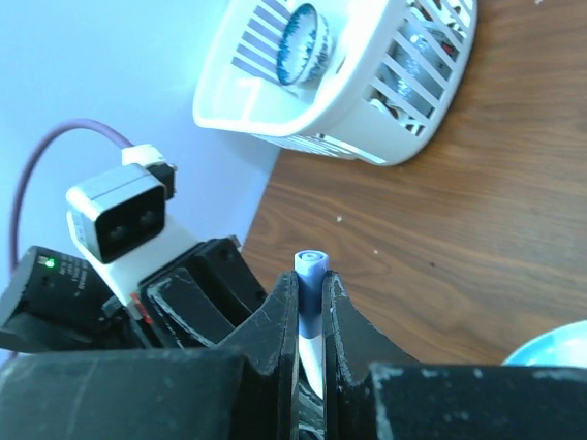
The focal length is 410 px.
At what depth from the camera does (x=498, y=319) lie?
0.339 metres

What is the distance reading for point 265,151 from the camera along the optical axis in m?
0.759

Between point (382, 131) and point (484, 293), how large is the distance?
18.6cm

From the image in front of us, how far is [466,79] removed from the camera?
446 mm

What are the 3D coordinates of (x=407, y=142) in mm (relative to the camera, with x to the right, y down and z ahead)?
(123, -84, 435)

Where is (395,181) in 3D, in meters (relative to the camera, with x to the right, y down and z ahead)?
(0.123, -0.046, 0.486)

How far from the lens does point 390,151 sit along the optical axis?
17.40 inches

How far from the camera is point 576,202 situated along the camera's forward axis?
1.042ft

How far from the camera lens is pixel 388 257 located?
0.459 m

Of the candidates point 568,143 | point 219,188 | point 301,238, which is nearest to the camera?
point 568,143

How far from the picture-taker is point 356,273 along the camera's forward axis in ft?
1.614

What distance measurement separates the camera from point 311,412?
0.670ft

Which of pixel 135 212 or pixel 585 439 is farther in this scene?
pixel 135 212

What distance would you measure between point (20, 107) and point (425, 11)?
52.7 cm

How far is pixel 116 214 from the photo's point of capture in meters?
0.203

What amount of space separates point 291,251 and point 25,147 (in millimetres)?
397

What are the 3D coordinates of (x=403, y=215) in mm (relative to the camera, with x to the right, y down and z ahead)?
(126, -5, 459)

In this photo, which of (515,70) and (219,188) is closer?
(515,70)

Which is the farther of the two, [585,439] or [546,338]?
[546,338]

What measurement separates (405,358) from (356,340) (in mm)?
12

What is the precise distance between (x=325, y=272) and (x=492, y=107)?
35.7 centimetres

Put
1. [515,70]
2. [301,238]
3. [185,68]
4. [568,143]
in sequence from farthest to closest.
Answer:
[185,68]
[301,238]
[515,70]
[568,143]

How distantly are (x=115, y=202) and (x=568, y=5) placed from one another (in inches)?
17.14
